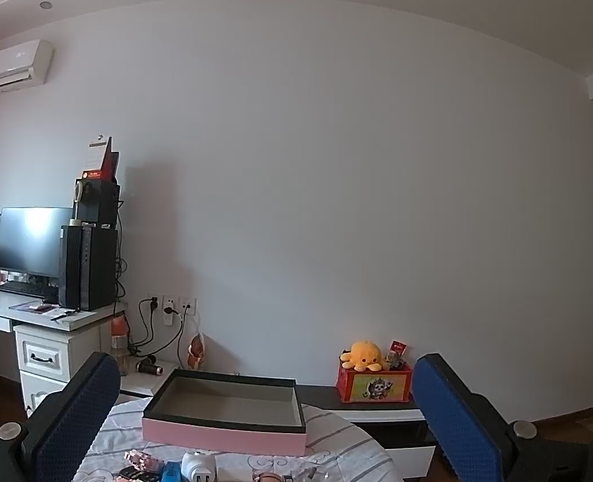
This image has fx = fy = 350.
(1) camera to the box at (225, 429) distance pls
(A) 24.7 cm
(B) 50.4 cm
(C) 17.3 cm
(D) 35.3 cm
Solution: (B)
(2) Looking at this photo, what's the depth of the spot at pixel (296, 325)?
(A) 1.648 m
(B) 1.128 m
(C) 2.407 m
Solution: (A)
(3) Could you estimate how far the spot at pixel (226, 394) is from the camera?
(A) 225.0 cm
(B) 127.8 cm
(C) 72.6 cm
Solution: (C)
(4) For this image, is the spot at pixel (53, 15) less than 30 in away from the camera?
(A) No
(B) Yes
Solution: (A)
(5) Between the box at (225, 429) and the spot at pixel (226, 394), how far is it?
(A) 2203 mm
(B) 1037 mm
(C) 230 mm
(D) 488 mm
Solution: (C)
